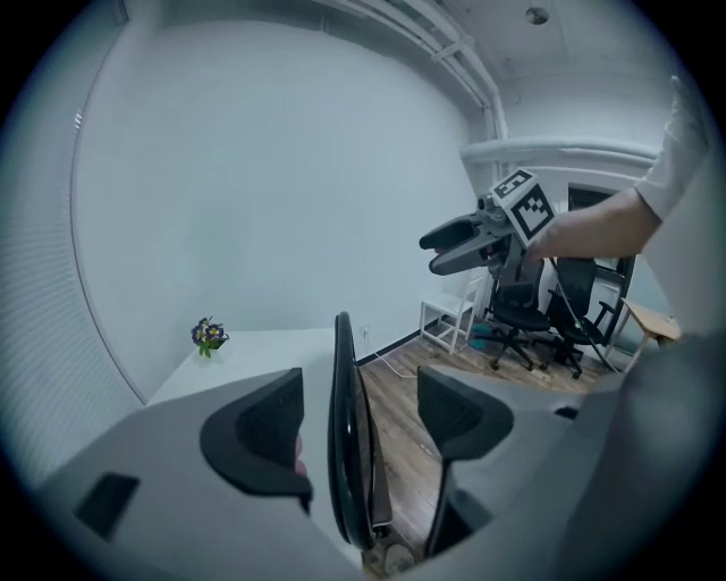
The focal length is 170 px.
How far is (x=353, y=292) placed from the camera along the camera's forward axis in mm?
1208

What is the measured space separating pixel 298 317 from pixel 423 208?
4.456ft

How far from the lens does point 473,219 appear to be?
0.23 meters

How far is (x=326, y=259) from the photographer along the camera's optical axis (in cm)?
102.8

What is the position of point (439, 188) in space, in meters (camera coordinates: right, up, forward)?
(0.773, 0.979, 1.443)

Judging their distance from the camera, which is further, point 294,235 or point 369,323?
point 369,323

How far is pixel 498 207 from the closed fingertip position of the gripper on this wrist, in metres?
0.27

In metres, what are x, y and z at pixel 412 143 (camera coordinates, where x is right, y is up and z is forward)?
(0.429, 1.211, 1.132)

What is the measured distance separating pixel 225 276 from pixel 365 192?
98.3cm

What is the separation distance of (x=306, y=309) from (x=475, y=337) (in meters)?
1.83

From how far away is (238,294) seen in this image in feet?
2.62

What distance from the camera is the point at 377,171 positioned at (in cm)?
104.5

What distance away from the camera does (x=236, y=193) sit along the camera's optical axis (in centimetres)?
66.2

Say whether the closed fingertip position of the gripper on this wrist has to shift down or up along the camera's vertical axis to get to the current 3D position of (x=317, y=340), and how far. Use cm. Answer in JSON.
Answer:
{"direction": "down", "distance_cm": 13.6}

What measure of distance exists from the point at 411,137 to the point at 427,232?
842 millimetres

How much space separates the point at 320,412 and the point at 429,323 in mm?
1856

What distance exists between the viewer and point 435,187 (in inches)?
55.37

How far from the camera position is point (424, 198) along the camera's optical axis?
4.464ft

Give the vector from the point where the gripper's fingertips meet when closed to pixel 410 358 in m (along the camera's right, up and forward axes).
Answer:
(0.463, -0.616, 1.416)

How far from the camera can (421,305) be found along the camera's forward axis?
172.9 cm

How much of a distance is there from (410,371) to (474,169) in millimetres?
2616

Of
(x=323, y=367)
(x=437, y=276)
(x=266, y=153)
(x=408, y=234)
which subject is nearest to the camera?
(x=323, y=367)

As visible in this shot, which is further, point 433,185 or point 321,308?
point 433,185

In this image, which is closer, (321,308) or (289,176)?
(289,176)

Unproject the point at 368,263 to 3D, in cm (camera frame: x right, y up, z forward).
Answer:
(5.2, 17.8, 121.3)

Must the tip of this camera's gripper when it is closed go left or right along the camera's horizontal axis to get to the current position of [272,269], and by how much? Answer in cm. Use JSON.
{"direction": "left", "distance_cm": 49.2}

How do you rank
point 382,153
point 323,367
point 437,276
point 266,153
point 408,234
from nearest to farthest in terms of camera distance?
1. point 323,367
2. point 266,153
3. point 382,153
4. point 408,234
5. point 437,276
